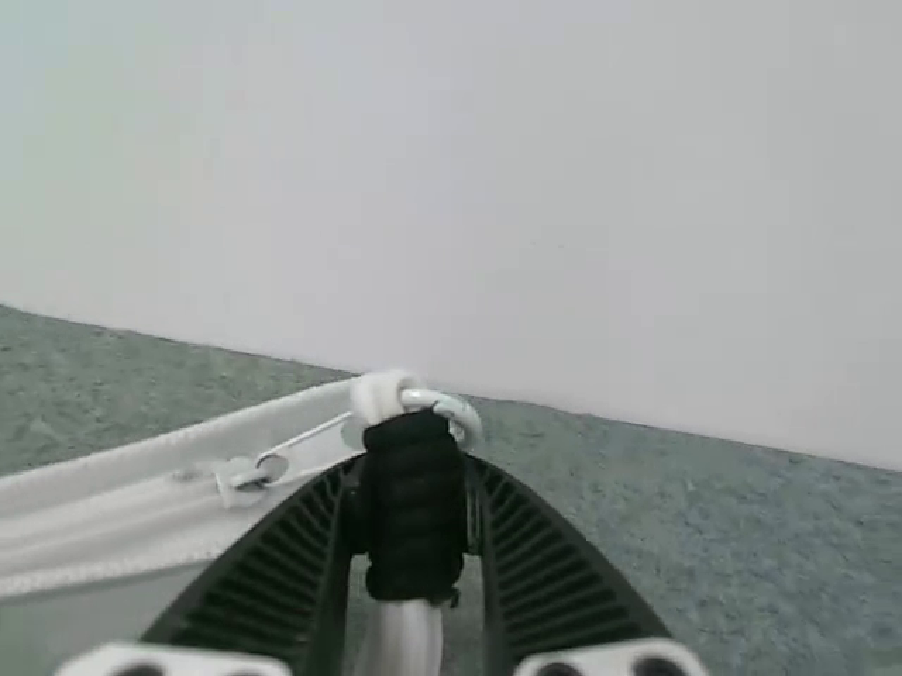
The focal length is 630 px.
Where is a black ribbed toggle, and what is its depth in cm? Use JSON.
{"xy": [412, 482], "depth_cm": 11.8}
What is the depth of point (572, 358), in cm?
46.5
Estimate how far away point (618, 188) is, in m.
0.41
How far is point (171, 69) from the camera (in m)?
0.38
